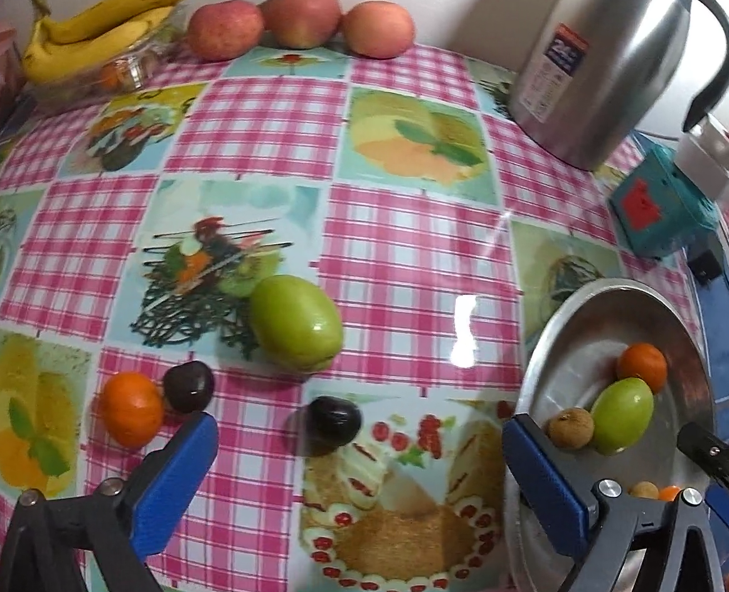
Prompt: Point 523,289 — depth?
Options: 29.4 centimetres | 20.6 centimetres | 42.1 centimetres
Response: 20.6 centimetres

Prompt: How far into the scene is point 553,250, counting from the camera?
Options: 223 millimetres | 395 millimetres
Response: 223 millimetres

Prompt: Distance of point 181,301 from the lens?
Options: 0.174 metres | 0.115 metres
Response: 0.174 metres

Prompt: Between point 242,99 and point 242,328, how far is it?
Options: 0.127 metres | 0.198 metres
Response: 0.198 metres

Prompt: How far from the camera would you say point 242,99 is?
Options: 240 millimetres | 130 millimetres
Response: 240 millimetres

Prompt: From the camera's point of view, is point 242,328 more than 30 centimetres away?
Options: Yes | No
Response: No

